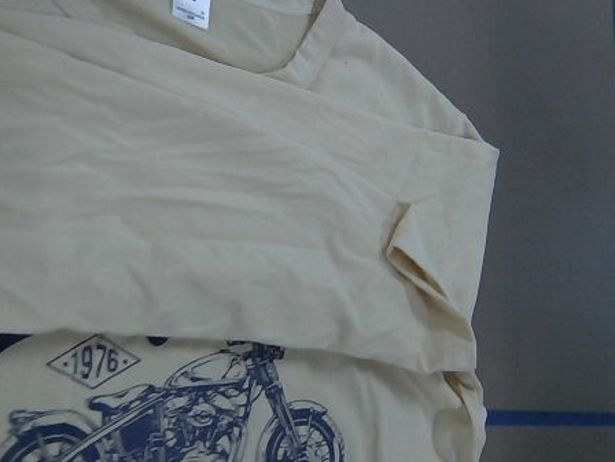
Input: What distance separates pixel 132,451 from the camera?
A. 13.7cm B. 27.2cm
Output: B
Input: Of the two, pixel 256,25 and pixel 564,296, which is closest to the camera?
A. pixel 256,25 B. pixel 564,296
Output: A
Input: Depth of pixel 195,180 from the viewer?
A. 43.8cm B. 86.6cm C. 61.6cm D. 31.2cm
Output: D
